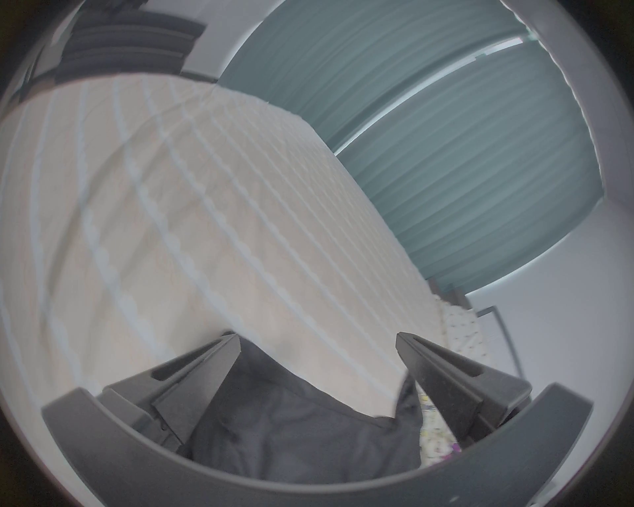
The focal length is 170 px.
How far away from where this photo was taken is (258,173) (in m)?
0.332

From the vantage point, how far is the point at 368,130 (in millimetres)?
1082

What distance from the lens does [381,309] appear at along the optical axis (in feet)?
1.441

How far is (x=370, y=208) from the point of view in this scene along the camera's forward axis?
922 millimetres

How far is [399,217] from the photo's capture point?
131.9cm

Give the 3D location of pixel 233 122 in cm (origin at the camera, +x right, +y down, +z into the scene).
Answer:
(-21.6, -34.3, 35.4)

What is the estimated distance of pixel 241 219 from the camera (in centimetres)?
24.9

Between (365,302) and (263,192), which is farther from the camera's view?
(365,302)

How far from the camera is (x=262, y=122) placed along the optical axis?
1.543ft

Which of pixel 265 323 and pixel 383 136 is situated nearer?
pixel 265 323

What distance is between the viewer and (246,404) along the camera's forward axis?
12.7 cm

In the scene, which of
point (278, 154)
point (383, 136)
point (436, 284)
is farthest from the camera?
point (436, 284)

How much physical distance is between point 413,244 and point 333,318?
137.5 centimetres

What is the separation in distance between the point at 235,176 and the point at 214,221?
0.118 meters

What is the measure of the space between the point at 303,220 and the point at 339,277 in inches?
5.76

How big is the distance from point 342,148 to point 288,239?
48.31 inches

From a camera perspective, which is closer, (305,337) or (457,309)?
(305,337)

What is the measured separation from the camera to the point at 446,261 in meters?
1.327

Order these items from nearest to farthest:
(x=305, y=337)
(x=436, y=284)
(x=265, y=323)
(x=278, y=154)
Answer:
(x=265, y=323) < (x=305, y=337) < (x=278, y=154) < (x=436, y=284)

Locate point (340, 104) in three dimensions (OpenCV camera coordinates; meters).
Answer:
(0.182, -1.122, 1.036)

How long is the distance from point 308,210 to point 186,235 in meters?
0.279

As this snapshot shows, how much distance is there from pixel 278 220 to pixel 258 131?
33.4 cm

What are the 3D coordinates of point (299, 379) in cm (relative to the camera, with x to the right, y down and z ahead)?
(-2.2, 15.9, 18.5)
